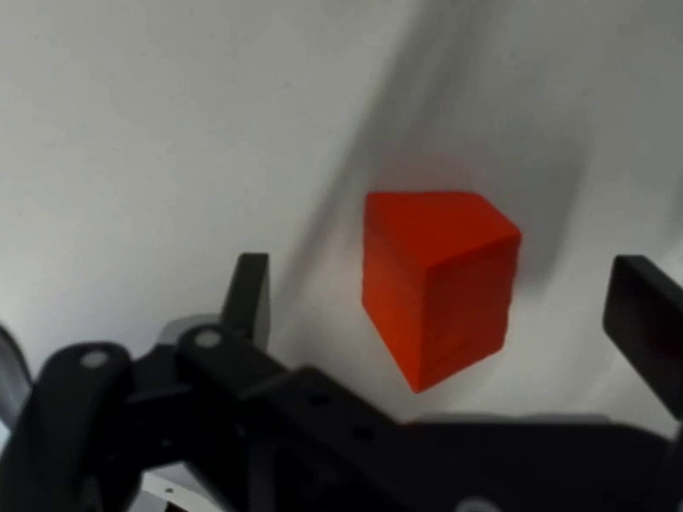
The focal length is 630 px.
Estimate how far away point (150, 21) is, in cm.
15.9
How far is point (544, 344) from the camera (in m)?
0.209
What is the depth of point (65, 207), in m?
0.182
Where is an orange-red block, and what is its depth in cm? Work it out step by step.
Position in the image: (440, 240)
Endpoints: (438, 382), (443, 191)
Span in the image = sqrt((443 - 438)^2 + (382 - 191)^2) = 191 px
True span: about 5.2 cm
Distance from the camera = focal length * true span / span in the image = 630 * 5.2 / 191 = 17.2 cm
